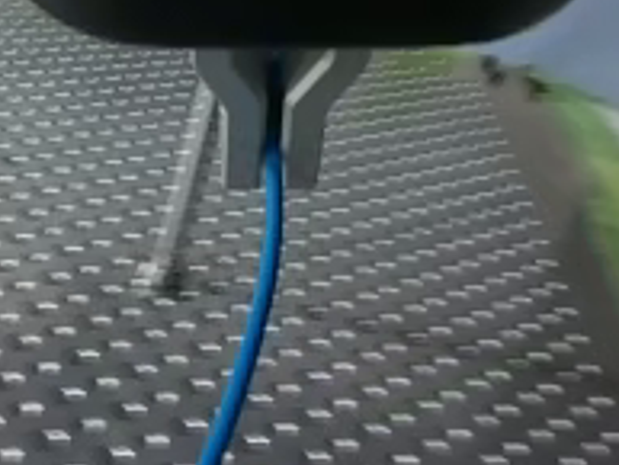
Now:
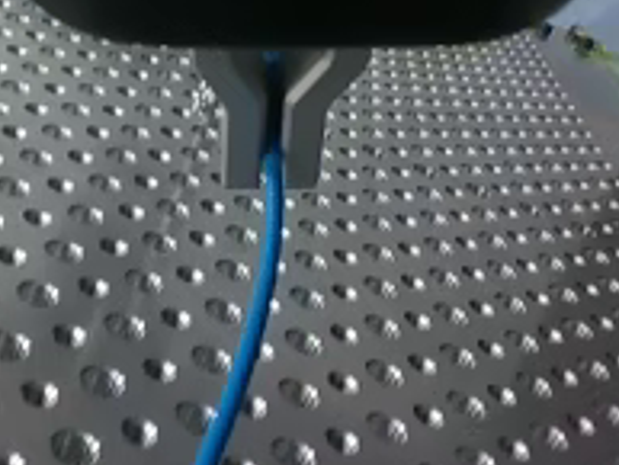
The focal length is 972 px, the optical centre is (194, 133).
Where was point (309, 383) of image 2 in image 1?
out of view
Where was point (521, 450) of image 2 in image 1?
out of view
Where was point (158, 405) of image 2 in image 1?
out of view
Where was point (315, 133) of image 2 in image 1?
on the gripper
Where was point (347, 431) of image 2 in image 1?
out of view
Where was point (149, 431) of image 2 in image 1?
out of view
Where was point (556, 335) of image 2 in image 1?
out of view
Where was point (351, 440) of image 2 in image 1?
out of view
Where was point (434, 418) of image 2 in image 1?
out of view
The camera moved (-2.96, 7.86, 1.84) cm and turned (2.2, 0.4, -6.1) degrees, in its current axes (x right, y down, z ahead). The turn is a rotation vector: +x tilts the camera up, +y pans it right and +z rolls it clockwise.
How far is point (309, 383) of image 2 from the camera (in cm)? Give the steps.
In image 1: out of view, so can't triangulate
Depth ≈ 21.3 cm
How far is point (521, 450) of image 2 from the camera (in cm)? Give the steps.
In image 1: out of view, so can't triangulate
Depth ≈ 21.9 cm
